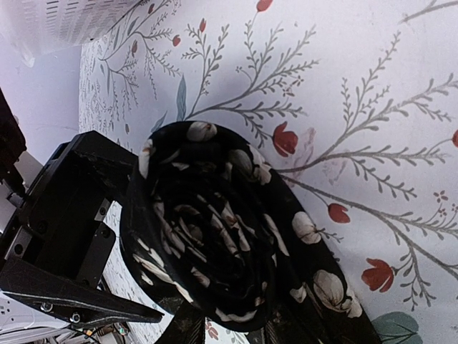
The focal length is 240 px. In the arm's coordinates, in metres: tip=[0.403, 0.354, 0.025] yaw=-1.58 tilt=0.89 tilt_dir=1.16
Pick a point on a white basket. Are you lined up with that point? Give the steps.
White basket: at (39, 26)
Where the gripper would land if it went straight down: (258, 281)
Offset right in the picture ≈ -0.131 m
Offset up in the picture ≈ 0.159 m
Picture right, in the arm's axes = (cos(yaw), sin(yaw)) = (cos(-1.58), sin(-1.58)) = (-0.009, -1.000)
Picture up, in the arm's axes = (-sin(yaw), cos(yaw)) = (1.000, -0.009)
Move = offset right × picture right + offset up × picture up = -0.131 × (-0.009, -1.000) + 0.159 × (1.000, -0.009) = (0.160, 0.130) m
Target = tip + move = (0.403, 0.354) + (0.160, 0.130) = (0.563, 0.484) m
Length of the move = √(0.160² + 0.130²) = 0.206 m
Lined up (within 0.02 m)? 0.206 ≥ 0.02, so no
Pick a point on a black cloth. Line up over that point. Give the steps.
Black cloth: at (217, 233)
Where the gripper would land if it went straight down: (258, 281)
Offset right in the picture ≈ 0.003 m
Offset up in the picture ≈ 0.032 m
Picture right, in the arm's axes = (cos(yaw), sin(yaw)) = (cos(-1.58), sin(-1.58)) = (-0.009, -1.000)
Picture up, in the arm's axes = (-sin(yaw), cos(yaw)) = (1.000, -0.009)
Move = offset right × picture right + offset up × picture up = 0.003 × (-0.009, -1.000) + 0.032 × (1.000, -0.009) = (0.032, -0.003) m
Target = tip + move = (0.403, 0.354) + (0.032, -0.003) = (0.435, 0.351) m
Length of the move = √(0.032² + (-0.003)²) = 0.032 m
Lined up before the move (within 0.02 m)? 0.032 ≥ 0.02, so no
